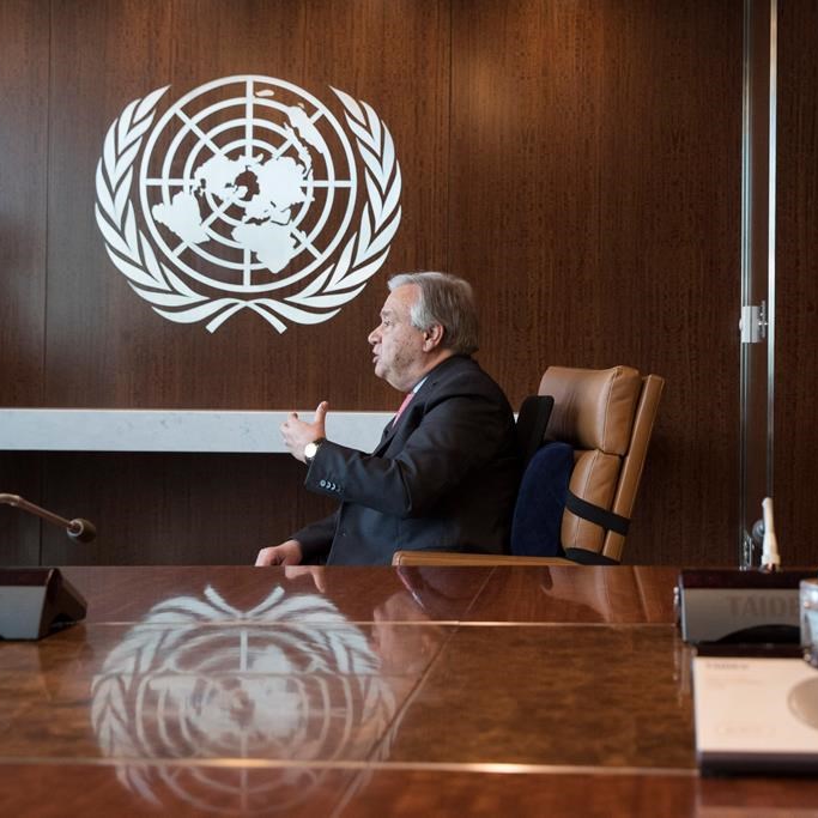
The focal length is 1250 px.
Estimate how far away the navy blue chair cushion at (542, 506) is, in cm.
288.5
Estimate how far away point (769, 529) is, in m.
1.312
